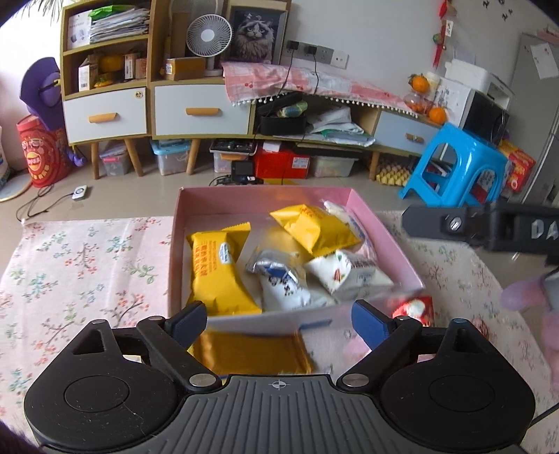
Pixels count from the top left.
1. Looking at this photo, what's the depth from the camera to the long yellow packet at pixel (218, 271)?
Looks like 22.5 cm.
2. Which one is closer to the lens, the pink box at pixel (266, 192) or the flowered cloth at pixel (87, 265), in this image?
That's the flowered cloth.
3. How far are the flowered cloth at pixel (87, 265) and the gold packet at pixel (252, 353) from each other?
My estimate is 22.6 cm.
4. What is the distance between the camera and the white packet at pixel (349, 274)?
Depth: 24.0 cm.
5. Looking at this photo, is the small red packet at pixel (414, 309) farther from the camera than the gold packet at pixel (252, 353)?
Yep.
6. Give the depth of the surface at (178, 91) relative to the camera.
Around 76.0 cm.
